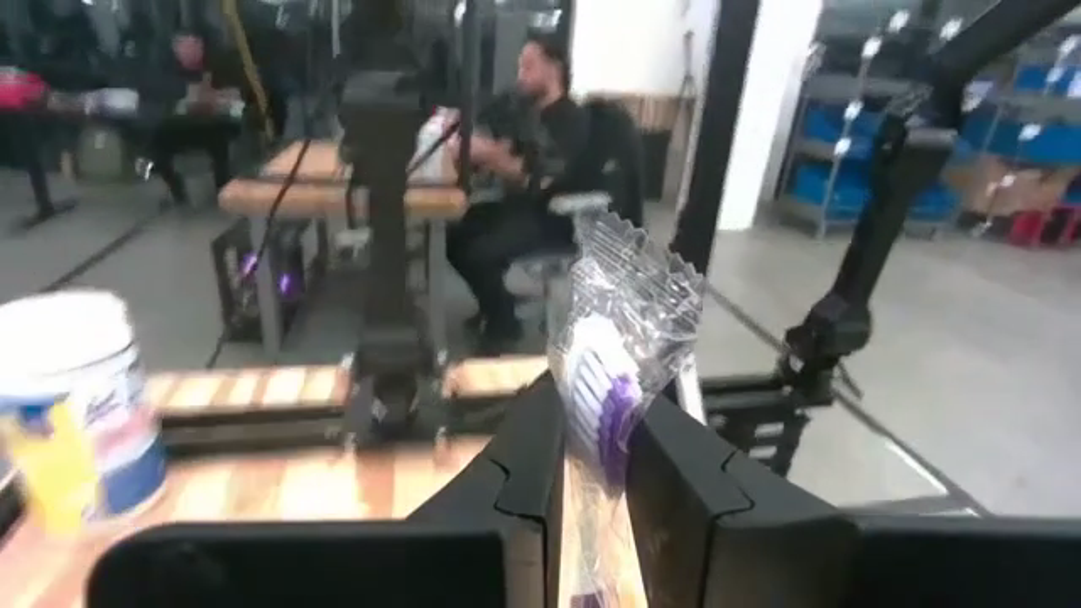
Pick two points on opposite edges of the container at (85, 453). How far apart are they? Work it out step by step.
True size ≈ 21.6 cm
Edges: (43, 294), (100, 520)
Size in the image = √((100 − 43)² + (520 − 294)²) = 233 px
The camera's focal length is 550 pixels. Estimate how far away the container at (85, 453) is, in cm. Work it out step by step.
Distance = focal length × true size / size in the image = 550 × 21.6 / 233 = 51.0 cm
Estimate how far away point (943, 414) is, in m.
2.37
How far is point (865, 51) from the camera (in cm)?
425.6
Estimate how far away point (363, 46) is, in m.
0.50
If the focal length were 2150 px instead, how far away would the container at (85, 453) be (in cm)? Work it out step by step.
Distance = focal length × true size / size in the image = 2150 × 21.6 / 233 = 199.3 cm
